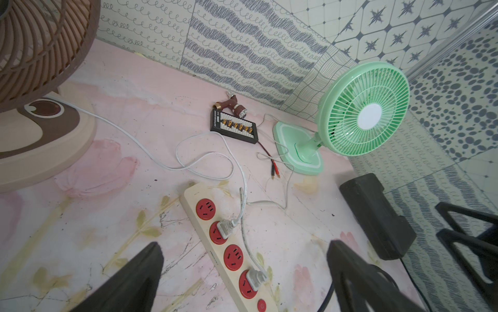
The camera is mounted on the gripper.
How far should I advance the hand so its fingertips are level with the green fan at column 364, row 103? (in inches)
around 13.3 in

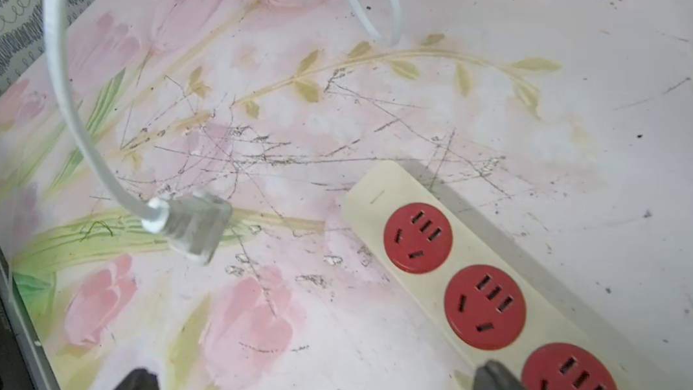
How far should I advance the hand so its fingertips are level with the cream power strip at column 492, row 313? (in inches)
around 3.5 in

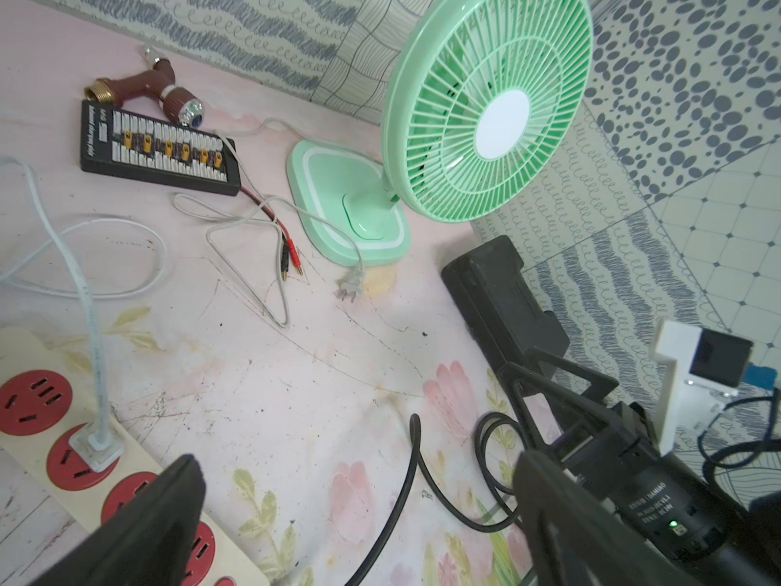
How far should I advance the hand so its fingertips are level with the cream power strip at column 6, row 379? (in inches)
around 3.7 in

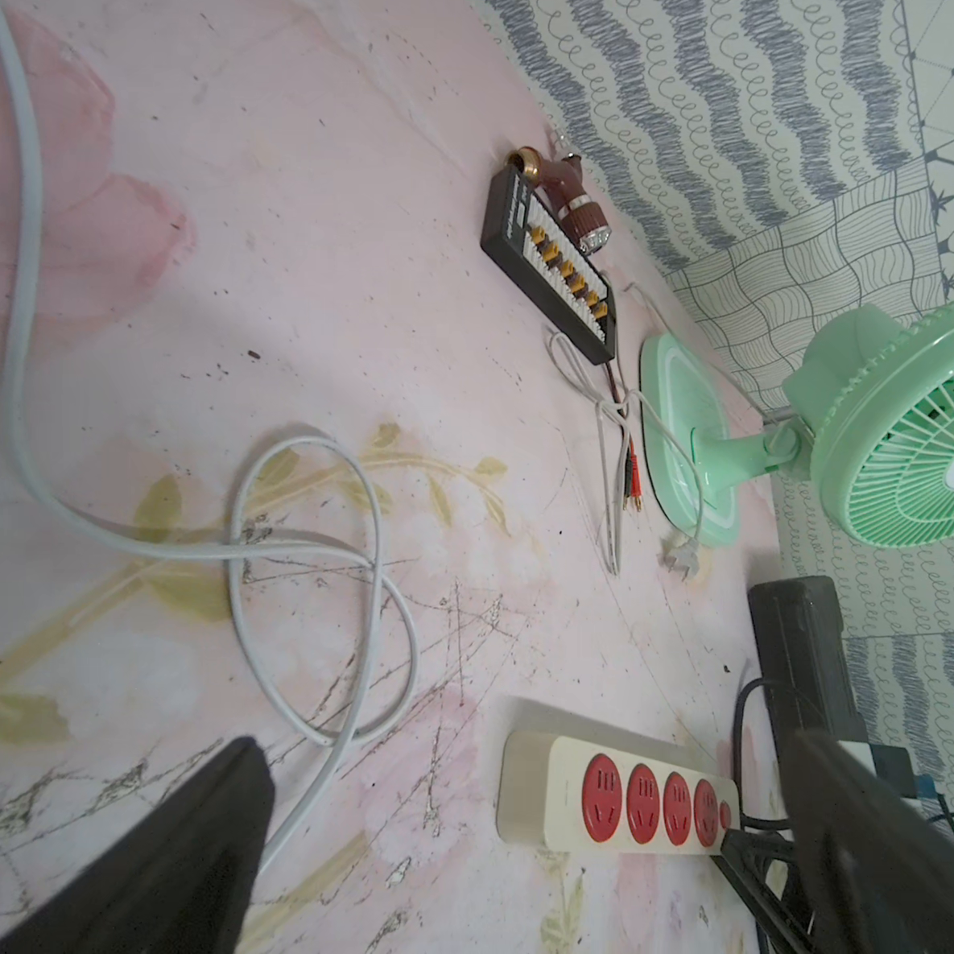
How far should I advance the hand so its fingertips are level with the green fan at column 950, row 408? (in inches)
around 11.2 in

